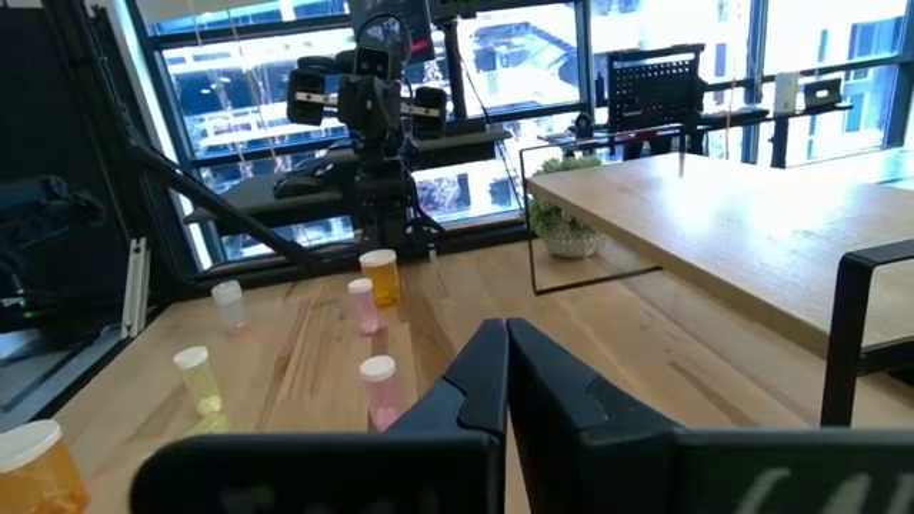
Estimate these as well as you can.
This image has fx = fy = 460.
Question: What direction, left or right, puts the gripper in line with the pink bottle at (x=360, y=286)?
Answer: left

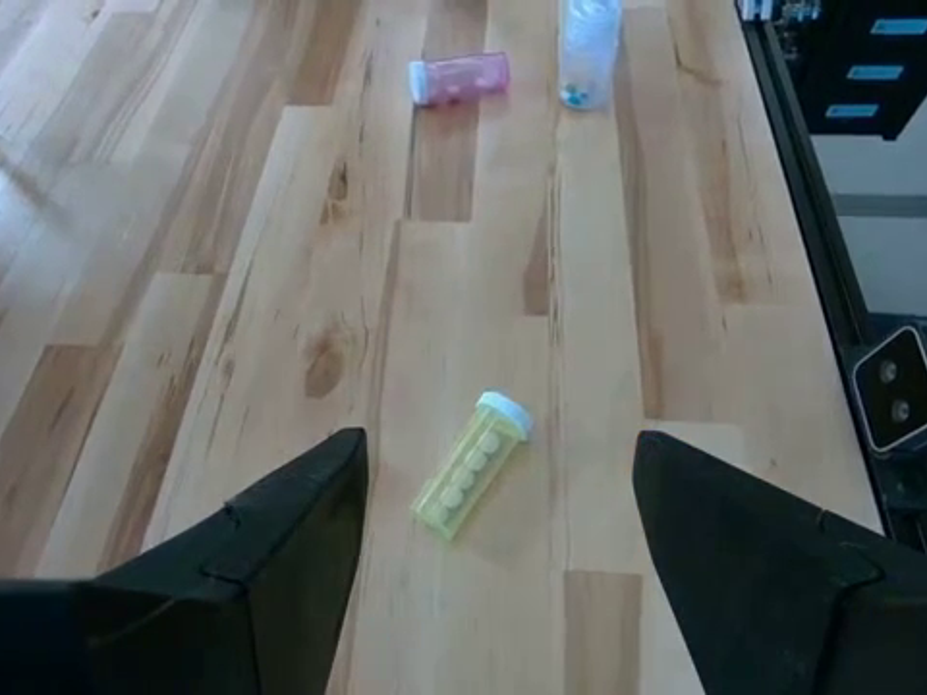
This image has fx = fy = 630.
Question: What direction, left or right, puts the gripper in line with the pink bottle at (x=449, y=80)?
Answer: left

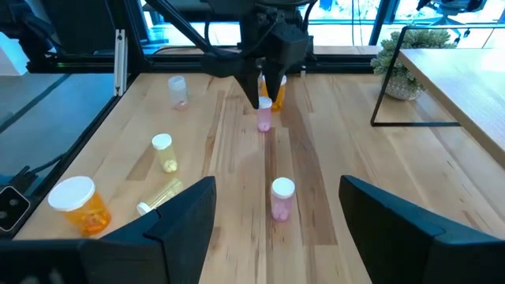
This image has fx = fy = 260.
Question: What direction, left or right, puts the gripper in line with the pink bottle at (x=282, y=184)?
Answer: right

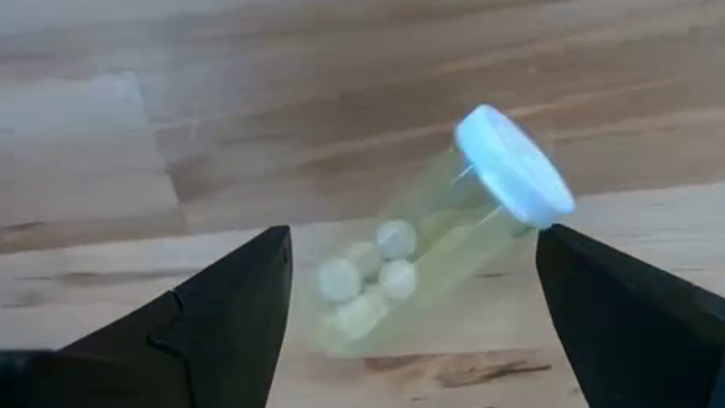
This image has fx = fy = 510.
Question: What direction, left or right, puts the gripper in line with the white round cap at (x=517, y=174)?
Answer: right

